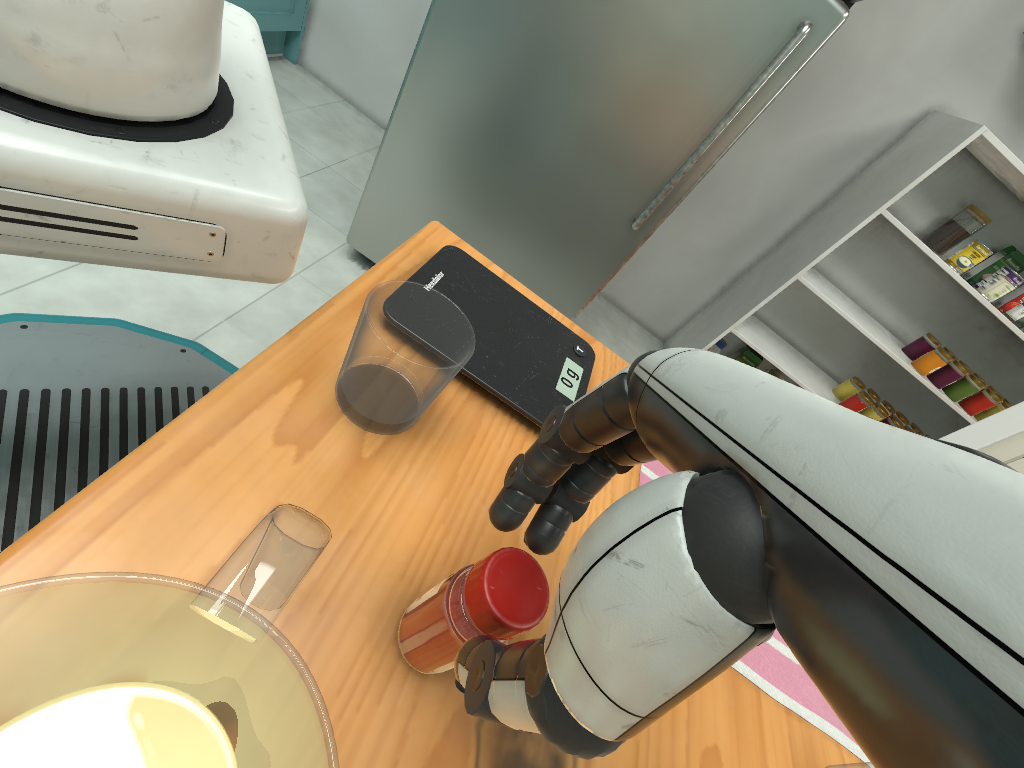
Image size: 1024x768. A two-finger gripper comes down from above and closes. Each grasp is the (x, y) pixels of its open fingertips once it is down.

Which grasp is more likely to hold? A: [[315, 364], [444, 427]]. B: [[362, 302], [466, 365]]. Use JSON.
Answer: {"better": "B", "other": "slips"}

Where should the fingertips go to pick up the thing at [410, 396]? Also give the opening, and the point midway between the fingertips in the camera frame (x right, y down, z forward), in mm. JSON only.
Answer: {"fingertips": [[349, 317], [460, 380]], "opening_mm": 90, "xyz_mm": [-76, -24, 328]}

